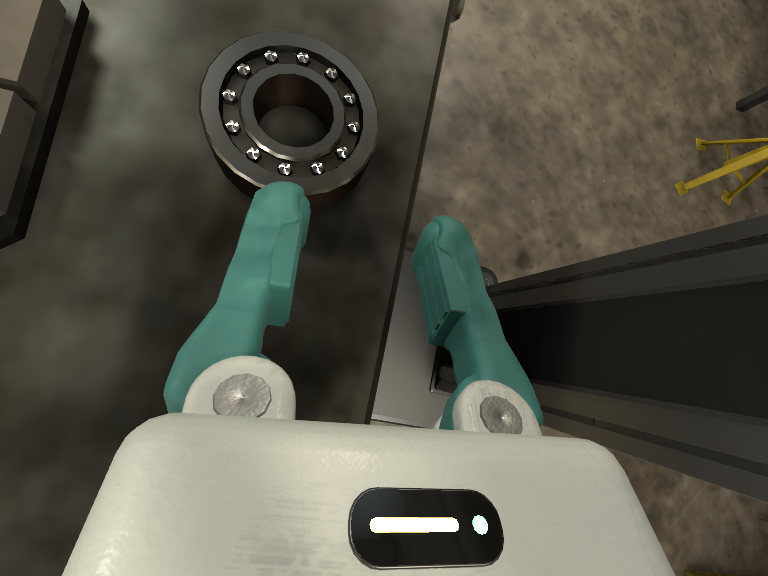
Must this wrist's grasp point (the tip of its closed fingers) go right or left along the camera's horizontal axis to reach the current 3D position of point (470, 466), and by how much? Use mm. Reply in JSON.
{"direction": "right", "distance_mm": 18}

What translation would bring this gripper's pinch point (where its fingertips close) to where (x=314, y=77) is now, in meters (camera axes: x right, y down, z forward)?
(-0.023, -0.069, 0.032)

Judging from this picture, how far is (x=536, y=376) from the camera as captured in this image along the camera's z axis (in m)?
0.510

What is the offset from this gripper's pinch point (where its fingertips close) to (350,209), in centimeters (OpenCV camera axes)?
(-0.9, -1.8, 5.1)

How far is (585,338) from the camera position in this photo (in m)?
0.442

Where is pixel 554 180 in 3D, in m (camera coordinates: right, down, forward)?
(0.606, -0.382, 1.299)

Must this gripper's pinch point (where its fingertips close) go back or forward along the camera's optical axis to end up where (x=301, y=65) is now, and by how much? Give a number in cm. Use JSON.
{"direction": "forward", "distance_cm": 3.4}

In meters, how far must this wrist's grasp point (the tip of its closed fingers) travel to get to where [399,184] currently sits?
0.069

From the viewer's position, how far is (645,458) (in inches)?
13.38

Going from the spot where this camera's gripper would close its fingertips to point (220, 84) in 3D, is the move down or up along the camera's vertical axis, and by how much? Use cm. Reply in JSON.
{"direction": "up", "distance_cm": 6.0}

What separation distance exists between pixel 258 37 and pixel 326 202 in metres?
0.070

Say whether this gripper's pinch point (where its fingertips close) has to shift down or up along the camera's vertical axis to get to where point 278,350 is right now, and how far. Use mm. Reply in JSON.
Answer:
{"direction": "down", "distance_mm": 46}

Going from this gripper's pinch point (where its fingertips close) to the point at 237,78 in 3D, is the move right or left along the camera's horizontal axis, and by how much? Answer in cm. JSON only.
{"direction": "left", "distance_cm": 5.3}

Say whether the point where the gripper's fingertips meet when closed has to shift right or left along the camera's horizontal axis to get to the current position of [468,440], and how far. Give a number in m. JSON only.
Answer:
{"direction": "right", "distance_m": 0.019}

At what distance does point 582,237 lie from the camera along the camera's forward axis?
4.258 feet

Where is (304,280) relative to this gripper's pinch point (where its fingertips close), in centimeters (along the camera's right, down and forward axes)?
(-2.9, 1.6, 4.1)

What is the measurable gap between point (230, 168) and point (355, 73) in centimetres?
6.8

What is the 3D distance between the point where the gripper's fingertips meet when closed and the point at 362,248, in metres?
0.050

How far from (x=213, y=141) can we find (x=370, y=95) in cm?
6.8

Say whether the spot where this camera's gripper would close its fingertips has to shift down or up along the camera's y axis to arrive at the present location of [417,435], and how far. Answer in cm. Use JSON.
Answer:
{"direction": "down", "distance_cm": 4.0}
